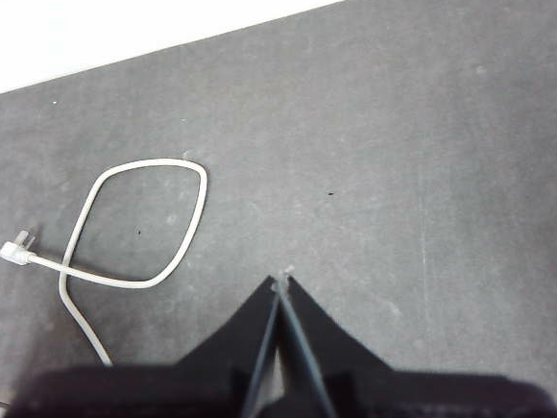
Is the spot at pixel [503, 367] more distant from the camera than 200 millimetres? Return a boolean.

true

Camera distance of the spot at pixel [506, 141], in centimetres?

It's about 43.5 centimetres away.

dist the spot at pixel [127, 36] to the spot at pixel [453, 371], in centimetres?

About 57.7 centimetres, straight-line.

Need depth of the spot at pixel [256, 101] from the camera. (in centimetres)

It's about 54.3 centimetres away.

